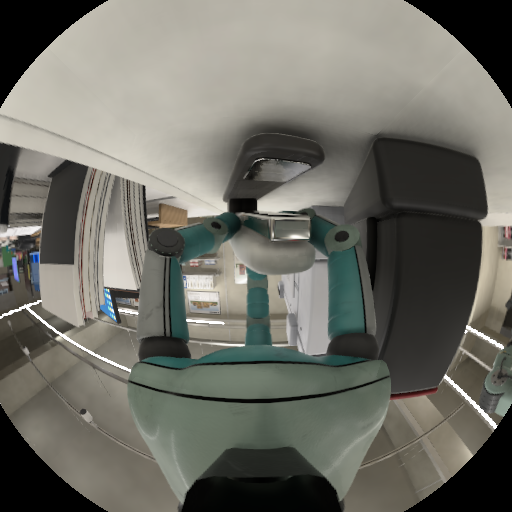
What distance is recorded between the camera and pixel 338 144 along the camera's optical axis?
0.070 m

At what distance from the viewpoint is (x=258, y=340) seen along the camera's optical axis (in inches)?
4.26

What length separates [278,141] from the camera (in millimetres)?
55

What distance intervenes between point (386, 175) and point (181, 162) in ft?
0.348

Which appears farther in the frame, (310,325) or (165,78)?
(310,325)

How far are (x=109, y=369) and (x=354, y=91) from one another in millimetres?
4914

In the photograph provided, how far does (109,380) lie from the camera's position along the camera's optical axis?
7.080 ft

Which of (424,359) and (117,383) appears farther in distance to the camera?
(117,383)

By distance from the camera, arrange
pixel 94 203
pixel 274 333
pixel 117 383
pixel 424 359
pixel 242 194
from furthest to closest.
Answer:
pixel 274 333, pixel 117 383, pixel 94 203, pixel 242 194, pixel 424 359

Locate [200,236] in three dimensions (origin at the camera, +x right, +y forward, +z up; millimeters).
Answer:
(-29, 90, 10)

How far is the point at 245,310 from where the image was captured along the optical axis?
4.243 m

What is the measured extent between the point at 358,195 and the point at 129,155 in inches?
5.73

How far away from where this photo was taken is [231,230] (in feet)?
0.369

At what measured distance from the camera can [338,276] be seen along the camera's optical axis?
0.064m

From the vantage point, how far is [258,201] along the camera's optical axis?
0.235m

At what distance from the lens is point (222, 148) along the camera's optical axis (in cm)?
7.9

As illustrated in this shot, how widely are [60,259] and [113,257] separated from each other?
14.9cm

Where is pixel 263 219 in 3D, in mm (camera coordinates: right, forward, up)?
(3, 74, 15)

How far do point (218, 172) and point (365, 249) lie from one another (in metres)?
0.110

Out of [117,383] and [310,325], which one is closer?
[310,325]

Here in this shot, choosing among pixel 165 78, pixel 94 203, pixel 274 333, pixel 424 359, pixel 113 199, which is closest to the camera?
pixel 165 78

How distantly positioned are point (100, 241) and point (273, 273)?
1.086 feet

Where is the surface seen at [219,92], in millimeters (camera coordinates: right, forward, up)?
(-11, 38, 50)
